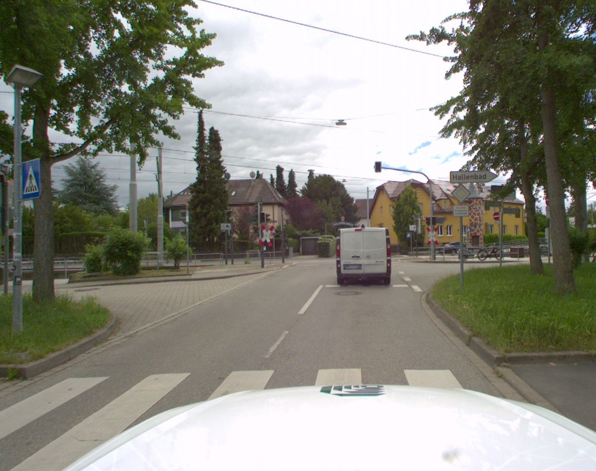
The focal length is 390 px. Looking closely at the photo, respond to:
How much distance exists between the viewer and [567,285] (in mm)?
7242

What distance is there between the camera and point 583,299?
18.3ft

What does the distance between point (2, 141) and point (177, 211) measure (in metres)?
52.8

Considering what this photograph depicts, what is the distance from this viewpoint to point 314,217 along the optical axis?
56320 millimetres

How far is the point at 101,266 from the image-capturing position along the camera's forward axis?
20.5 metres

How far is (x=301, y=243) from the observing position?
5185 centimetres

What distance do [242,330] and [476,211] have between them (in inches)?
2214

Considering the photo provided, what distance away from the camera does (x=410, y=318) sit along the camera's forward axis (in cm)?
734

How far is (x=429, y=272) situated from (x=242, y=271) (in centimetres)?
956

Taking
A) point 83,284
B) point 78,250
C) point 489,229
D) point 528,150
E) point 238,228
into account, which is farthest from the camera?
point 489,229

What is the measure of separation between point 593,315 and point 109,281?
60.2 ft

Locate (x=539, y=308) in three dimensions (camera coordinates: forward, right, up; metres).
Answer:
(5.20, 3.53, -1.05)

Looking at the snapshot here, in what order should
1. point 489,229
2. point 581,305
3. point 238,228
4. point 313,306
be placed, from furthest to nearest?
point 489,229 > point 238,228 > point 313,306 > point 581,305

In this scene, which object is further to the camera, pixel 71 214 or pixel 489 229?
pixel 489 229

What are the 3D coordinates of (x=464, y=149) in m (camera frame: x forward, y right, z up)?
(14.63, 6.65, 3.37)

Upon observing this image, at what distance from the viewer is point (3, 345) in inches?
224

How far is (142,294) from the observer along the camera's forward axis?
13.1 m

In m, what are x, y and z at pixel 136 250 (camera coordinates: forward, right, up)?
(19.10, -7.32, -0.70)

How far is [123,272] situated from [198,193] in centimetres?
2511

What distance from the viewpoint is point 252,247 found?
1991 inches

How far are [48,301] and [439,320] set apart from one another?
26.3 feet

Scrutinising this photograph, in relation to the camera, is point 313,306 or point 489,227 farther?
point 489,227

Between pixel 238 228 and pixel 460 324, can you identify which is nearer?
pixel 460 324
